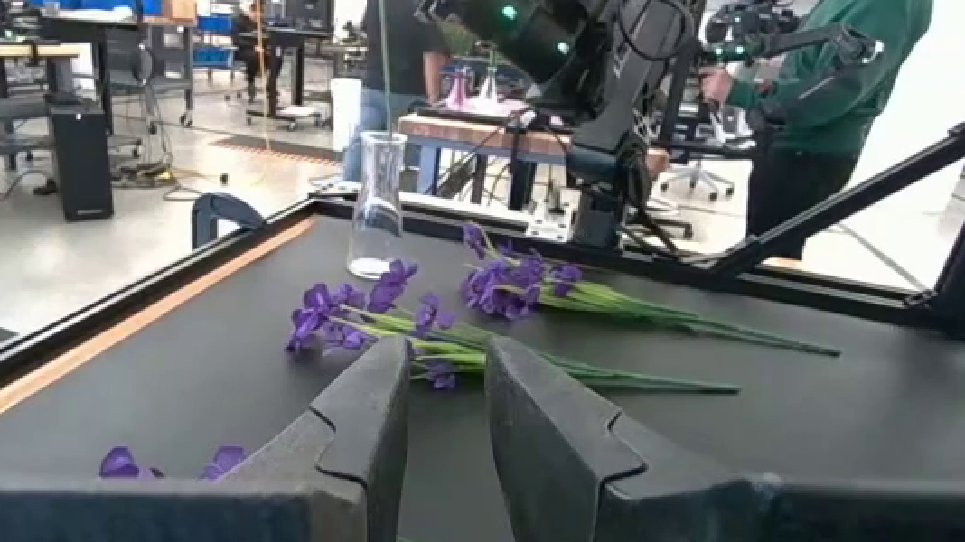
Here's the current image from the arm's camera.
[request] Is the purple flower at <438, 317> positioned less than 80 centimeters from the arm's fingertips? Write 1 for yes and 0 for no.
[reply] 1
